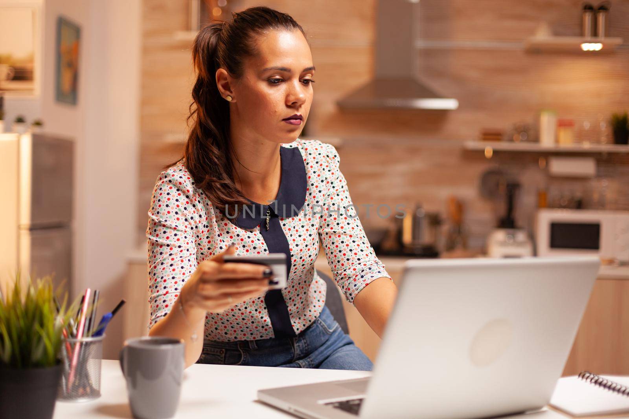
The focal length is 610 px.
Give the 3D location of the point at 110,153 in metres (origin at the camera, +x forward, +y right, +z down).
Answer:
(3.56, -1.19, -0.33)

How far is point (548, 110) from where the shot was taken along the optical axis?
3.48 m

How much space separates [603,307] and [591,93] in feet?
4.22

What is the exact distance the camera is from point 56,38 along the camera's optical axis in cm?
309

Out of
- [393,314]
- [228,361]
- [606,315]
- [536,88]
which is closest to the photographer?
[393,314]

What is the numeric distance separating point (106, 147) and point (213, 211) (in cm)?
244

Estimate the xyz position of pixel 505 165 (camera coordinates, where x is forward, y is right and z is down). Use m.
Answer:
(3.53, 1.10, -0.26)

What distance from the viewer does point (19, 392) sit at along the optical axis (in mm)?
731

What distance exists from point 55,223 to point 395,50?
6.59ft

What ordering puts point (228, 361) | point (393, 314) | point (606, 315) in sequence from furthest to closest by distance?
point (606, 315)
point (228, 361)
point (393, 314)

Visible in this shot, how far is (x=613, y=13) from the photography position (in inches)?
135

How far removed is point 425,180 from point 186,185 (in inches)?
95.8

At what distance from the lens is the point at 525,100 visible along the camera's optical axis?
11.5ft

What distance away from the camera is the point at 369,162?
3590mm

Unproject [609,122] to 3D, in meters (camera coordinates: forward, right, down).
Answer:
(3.46, 1.67, -0.49)

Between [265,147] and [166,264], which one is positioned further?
[265,147]

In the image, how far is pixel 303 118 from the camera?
1342 millimetres

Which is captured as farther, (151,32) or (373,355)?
(151,32)

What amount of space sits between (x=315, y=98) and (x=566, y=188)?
60.2 inches

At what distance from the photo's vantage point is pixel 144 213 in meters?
3.65

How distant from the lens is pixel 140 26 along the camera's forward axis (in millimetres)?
3580

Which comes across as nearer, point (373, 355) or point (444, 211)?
point (373, 355)

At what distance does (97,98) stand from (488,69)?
227 cm
